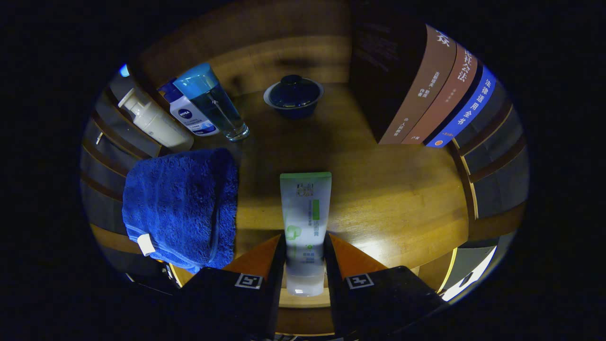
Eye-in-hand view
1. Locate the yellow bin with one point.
Yellow bin not found.
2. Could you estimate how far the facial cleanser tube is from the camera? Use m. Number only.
0.131
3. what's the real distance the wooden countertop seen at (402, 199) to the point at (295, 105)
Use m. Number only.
0.173
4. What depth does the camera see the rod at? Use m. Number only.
Not in view.
